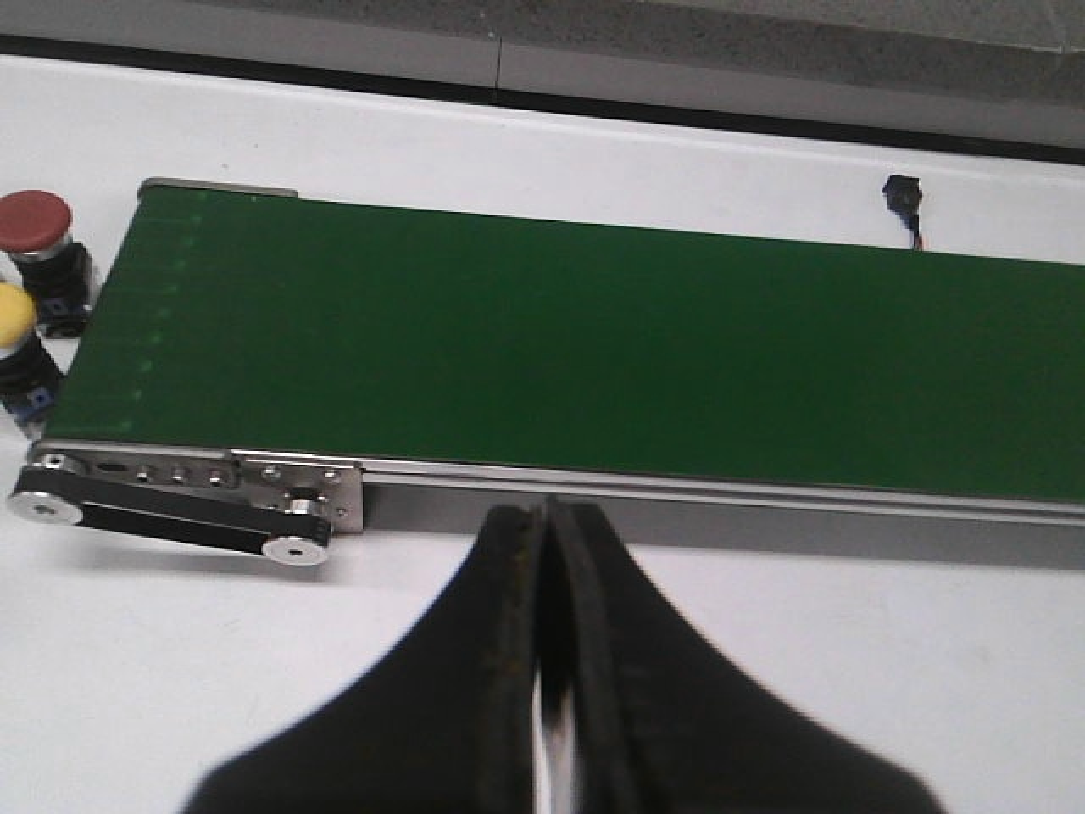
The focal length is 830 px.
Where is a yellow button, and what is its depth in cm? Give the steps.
Pixel: (17, 306)
Edges: (17, 287), (17, 343)
Span in the image = 343 - 287 = 56 px
Real span ≈ 2.6 cm
Depth = focal length · real span / span in the image = 830 · 2.6 / 56 = 38.5 cm
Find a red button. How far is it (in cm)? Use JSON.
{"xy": [36, 219], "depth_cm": 39.5}
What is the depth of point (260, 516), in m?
0.35
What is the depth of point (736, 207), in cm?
56.3
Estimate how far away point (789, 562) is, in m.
0.42
